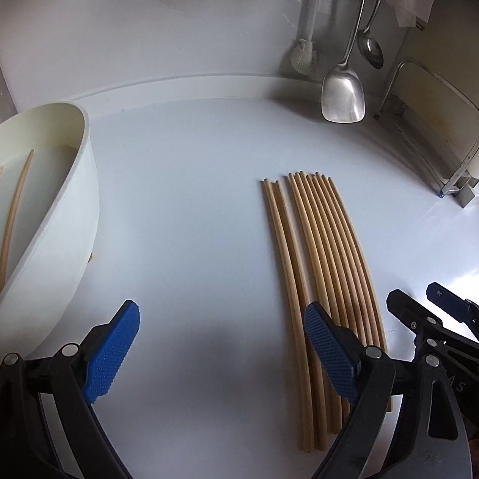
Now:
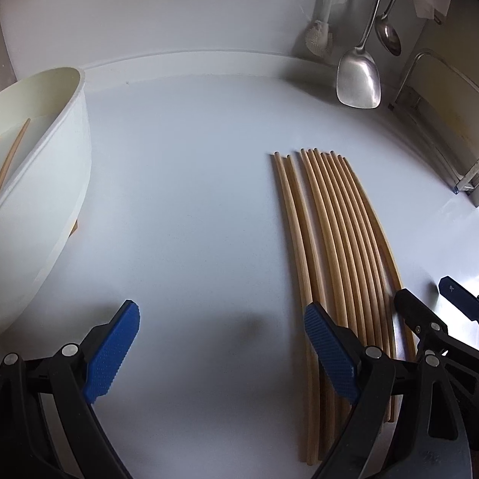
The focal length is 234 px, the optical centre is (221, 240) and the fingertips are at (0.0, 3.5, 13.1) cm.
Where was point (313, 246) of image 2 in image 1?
[300, 264]
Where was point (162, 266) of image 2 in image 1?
[170, 287]
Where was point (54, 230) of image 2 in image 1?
[76, 264]
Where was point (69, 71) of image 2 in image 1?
[70, 108]
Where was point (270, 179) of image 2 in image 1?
[260, 204]
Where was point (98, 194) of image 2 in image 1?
[108, 225]
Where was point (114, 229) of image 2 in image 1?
[126, 257]
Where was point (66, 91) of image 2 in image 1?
[68, 125]
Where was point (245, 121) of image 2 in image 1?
[235, 148]
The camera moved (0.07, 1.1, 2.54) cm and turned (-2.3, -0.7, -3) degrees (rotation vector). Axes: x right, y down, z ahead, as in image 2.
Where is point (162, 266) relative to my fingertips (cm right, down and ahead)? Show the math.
In image 1: (170, 287)
Lens distortion: small
With the camera's turn undone = (170, 287) rotated by (2.3, 0.7, 3) degrees = (171, 275)
Parallax in x = 171 − 162 = 9 px, too small to triangulate
Depth by eye ≈ 14.0 cm
Right of the camera ≈ -3.7 cm
Down from the camera ≈ 1.6 cm
Offset = (right, down, depth) − fingertips = (-3.7, 1.6, 14.0) − (0.0, 3.5, 13.1) = (-3.7, -1.9, 0.9) cm
Would the fingertips close on that exact spot? maybe
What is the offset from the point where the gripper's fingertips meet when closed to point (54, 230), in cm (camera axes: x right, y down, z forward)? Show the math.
In image 1: (76, 264)
Lens distortion: too large to triangulate
Depth by eye ≈ 11.2 cm
Right of the camera ≈ -9.8 cm
Down from the camera ≈ -0.6 cm
Offset = (right, down, depth) − fingertips = (-9.8, -0.6, 11.2) − (0.0, 3.5, 13.1) = (-9.8, -4.1, -1.9) cm
Would the fingertips close on that exact spot? no
